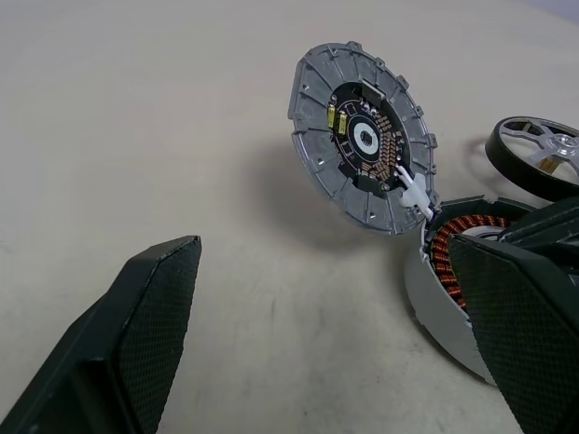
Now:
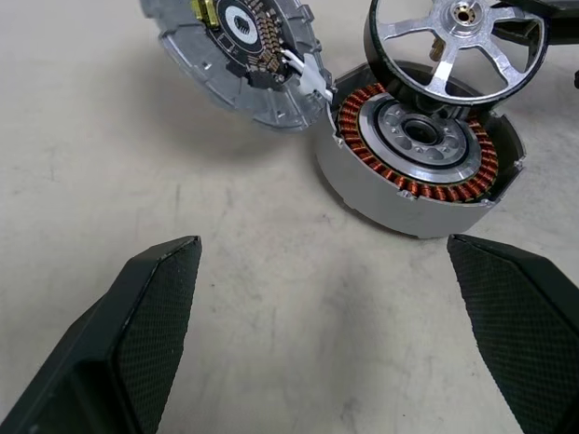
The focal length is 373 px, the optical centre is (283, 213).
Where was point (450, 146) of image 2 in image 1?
hidden
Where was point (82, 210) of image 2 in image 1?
hidden
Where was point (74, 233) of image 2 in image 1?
hidden
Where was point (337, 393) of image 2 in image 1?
out of view
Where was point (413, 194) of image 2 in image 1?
hidden
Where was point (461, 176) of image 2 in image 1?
hidden
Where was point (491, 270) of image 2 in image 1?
on the gripper
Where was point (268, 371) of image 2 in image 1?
out of view
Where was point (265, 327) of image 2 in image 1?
out of view
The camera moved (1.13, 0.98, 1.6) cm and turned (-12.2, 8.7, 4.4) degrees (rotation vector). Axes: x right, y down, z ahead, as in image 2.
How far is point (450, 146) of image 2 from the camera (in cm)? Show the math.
In image 1: hidden, so can't triangulate
Estimated depth ≈ 16.4 cm
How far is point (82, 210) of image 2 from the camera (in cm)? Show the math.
In image 1: hidden, so can't triangulate
Estimated depth ≈ 14.1 cm
